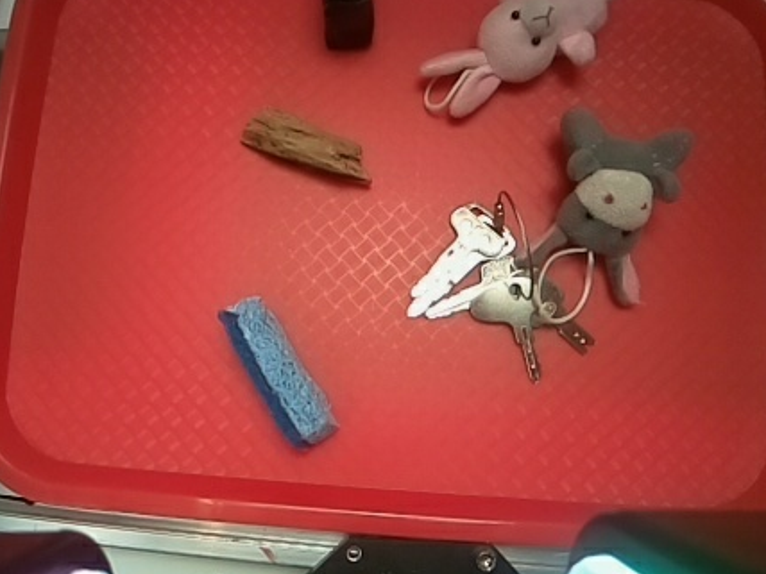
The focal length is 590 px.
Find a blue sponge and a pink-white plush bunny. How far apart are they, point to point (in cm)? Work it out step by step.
Blue sponge: pixel (280, 371), depth ≈ 26.0 cm
Pink-white plush bunny: pixel (534, 25), depth ≈ 26.3 cm
Gap across the image ≈ 19.6 cm
Depth gap = 26.3 - 26.0 = 0.3 cm
Straight-line distance = √(gap across the image² + depth gap²) = √(19.6² + 0.3²) = 19.6 cm
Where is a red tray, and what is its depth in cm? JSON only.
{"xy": [142, 133], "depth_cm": 30.0}
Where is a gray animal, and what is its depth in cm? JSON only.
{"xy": [614, 194], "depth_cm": 25.1}
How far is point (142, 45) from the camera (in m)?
0.305
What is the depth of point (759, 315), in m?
0.279
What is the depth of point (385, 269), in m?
0.288
